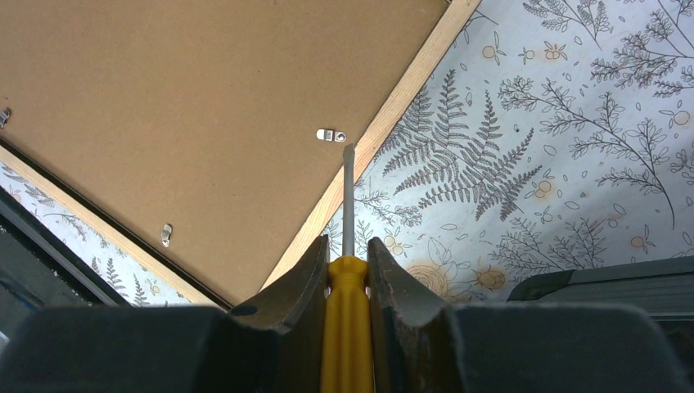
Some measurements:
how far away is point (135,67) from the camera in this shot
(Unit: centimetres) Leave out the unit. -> 29.0
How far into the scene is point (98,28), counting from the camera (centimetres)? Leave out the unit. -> 28.9
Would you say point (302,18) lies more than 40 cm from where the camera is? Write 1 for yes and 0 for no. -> 0
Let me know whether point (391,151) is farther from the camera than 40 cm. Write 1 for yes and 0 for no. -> 0
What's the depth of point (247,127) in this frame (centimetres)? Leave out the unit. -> 28.4
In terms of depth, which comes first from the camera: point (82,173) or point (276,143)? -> point (276,143)
